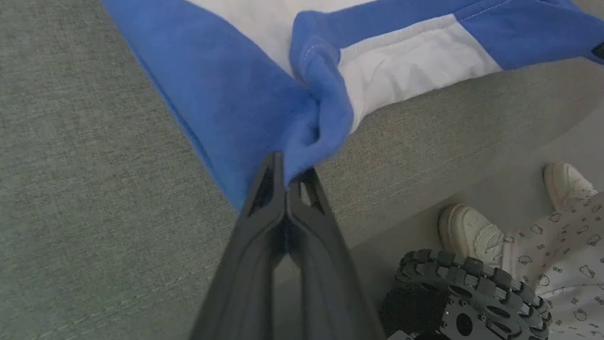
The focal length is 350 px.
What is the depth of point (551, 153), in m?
0.77
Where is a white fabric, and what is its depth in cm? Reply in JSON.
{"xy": [394, 65], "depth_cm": 21.5}
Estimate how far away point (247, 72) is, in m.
0.14
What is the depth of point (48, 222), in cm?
14.9
